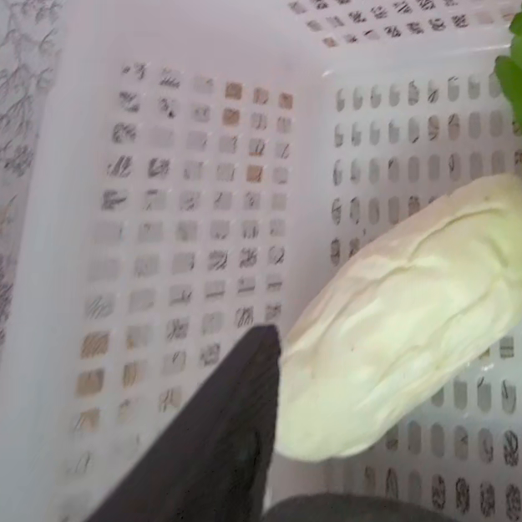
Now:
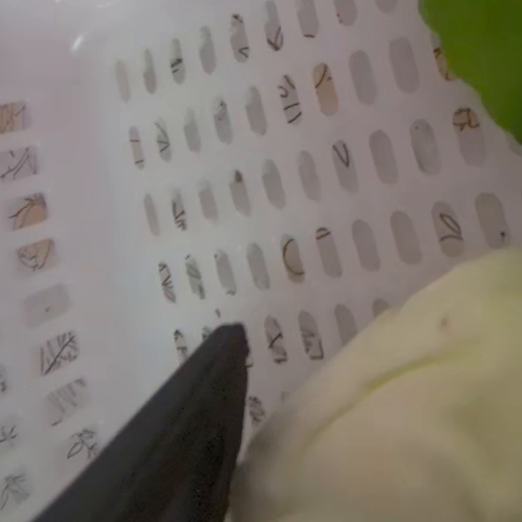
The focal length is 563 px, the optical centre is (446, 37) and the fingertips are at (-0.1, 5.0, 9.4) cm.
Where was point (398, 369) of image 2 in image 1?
[466, 214]
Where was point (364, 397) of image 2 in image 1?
[449, 224]
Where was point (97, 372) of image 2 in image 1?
[290, 247]
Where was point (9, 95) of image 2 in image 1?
[290, 90]
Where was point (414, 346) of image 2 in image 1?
[473, 206]
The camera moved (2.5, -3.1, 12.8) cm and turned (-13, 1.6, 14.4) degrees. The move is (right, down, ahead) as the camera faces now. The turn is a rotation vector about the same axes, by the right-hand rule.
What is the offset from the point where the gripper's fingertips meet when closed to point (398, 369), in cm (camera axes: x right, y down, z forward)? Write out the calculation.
Same point in image 1: (466, 214)
Lens distortion: small
With the camera's turn undone = (466, 214) rotated by (13, -1.6, -14.4) degrees = (476, 74)
Shift in y = 74 - 369 = -295 px
Pixels from centre = 74 - 37 = 37 px
Depth = (focal length * move down - pixels from centre * move ahead) / shift = (563 * (-3.1) - 37 * 12.8) / (-295) = (-1745.3 - 473.6) / (-295) = -2218.9 / (-295) = 7.5 cm
Right of the camera: about -0.6 cm
Down from the camera: about 4.2 cm
Offset = (right, down, depth) - fingertips = (-0.6, 4.2, 7.5) - (-0.1, 5.0, 9.4) = (-0.5, -0.8, -1.9) cm
Between the fingers? maybe
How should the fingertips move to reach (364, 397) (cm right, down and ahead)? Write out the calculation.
Same point in image 1: (449, 224)
Lens distortion: small
With the camera's turn undone = (449, 224) rotated by (13, -1.6, -14.4) degrees = (462, 87)
Shift in y = 87 - 397 = -310 px
Pixels from centre = 87 - 37 = 50 px
Depth = (focal length * move down - pixels from centre * move ahead) / shift = (563 * (-3.1) - 50 * 12.8) / (-310) = (-1745.3 - 640) / (-310) = -2385.3 / (-310) = 7.7 cm
Right of the camera: about -1.1 cm
Down from the camera: about 4.6 cm
Offset = (right, down, depth) - fingertips = (-1.1, 4.6, 7.7) - (-0.1, 5.0, 9.4) = (-1.0, -0.4, -1.7) cm
Between the fingers? maybe
